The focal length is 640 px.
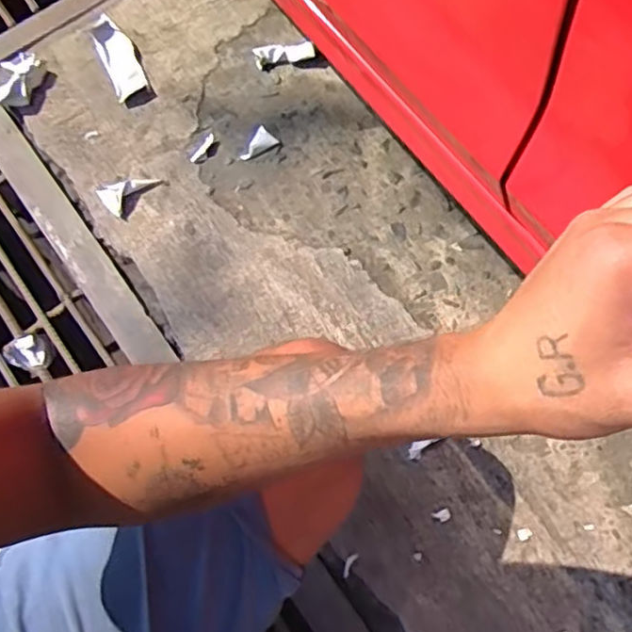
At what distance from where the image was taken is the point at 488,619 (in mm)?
631

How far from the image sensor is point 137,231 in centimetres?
76.7

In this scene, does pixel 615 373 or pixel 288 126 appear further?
pixel 288 126

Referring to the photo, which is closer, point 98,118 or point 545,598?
point 545,598

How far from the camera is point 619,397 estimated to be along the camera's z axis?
0.221 m

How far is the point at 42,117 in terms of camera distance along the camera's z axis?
81.1cm

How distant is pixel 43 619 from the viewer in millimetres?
402

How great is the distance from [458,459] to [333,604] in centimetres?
19.8

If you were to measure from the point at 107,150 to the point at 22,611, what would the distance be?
55.6 cm

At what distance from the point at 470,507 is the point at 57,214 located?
58.9 centimetres

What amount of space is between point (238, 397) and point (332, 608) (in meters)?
0.451

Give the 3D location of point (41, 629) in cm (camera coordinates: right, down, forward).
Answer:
(-17.1, 19.6, 40.0)

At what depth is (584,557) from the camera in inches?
25.04

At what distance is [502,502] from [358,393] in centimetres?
44.2

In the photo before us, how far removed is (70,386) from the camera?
33.1 centimetres

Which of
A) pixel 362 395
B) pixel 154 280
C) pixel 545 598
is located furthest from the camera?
pixel 154 280

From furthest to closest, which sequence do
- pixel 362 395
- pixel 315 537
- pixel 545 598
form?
pixel 545 598
pixel 315 537
pixel 362 395

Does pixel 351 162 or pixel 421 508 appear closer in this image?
pixel 421 508

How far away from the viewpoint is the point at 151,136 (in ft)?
2.600

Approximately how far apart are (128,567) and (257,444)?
17.6 centimetres

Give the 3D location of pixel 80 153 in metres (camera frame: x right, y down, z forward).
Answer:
(-0.293, -0.203, 0.800)

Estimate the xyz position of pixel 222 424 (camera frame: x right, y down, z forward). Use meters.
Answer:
(-0.044, 0.051, 0.303)

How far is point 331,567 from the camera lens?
66.8 cm
